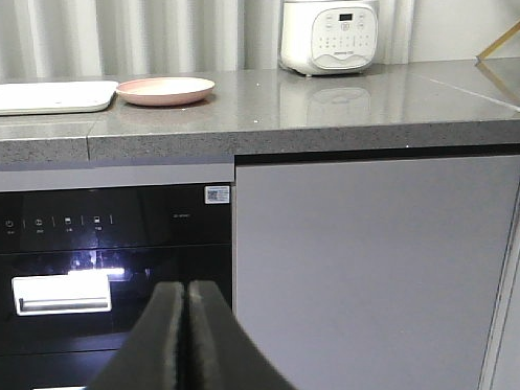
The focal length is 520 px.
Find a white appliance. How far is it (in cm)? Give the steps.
Pixel: (330, 7)
Edge pixels: (283, 15), (377, 15)
Apparent size = 377 − 283 = 94 px
Actual size ≈ 21.1 cm
Distance from the camera = focal length × actual size / apparent size = 520 × 21.1 / 94 = 116.7 cm
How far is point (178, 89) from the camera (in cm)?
107.7
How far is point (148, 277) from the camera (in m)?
0.890
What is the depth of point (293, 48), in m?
1.219
